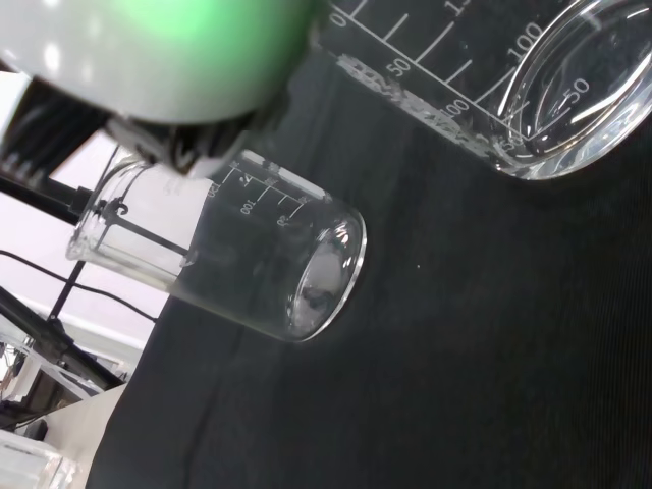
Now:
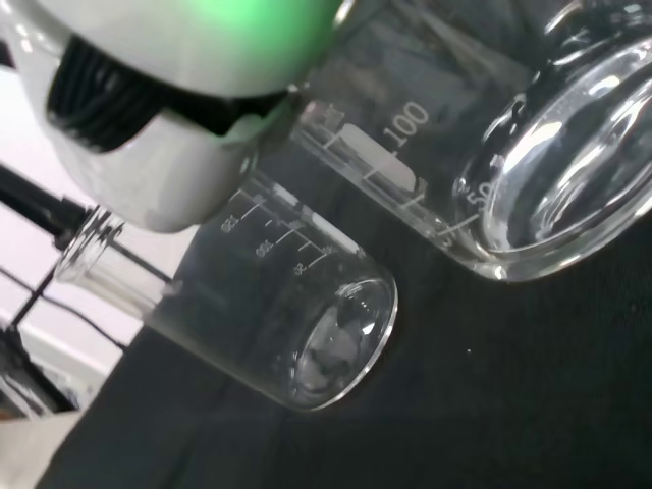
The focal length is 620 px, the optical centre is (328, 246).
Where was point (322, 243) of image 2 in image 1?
[296, 195]
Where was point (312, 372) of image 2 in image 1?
[304, 308]
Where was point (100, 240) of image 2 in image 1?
[96, 216]
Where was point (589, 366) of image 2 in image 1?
[501, 260]
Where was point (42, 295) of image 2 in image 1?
[76, 284]
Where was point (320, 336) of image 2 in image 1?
[308, 277]
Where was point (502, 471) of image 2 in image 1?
[442, 354]
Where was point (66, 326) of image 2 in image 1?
[109, 315]
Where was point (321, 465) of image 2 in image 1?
[315, 381]
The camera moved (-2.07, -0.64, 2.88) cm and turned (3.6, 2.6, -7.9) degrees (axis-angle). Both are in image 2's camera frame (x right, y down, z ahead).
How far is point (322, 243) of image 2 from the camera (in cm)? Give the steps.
In image 1: (296, 195)
Lens distortion: small
Without the rotation = (296, 195) rotated by (-3.6, -2.6, 7.9) degrees = (273, 228)
Disparity in x = 273 - 322 = -49 px
Pixels from centre = 273 - 328 = -55 px
Depth = (focal length * move right - pixels from centre * move ahead) / disparity = (620 * (-2.07) - (-55) * 2.88) / (-49) = (-1283.4 - (-158.4)) / (-49) = -1125 / (-49) = 23.0 cm
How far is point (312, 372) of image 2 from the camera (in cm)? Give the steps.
In image 1: (304, 308)
Lens distortion: small
Without the rotation = (304, 308) rotated by (-3.6, -2.6, 7.9) degrees = (264, 342)
Disparity in x = 264 - 312 = -48 px
Pixels from centre = 264 - 328 = -64 px
Depth = (focal length * move right - pixels from centre * move ahead) / disparity = (620 * (-2.07) - (-64) * 2.88) / (-48) = (-1283.4 - (-184.32)) / (-48) = -1099.08 / (-48) = 22.9 cm
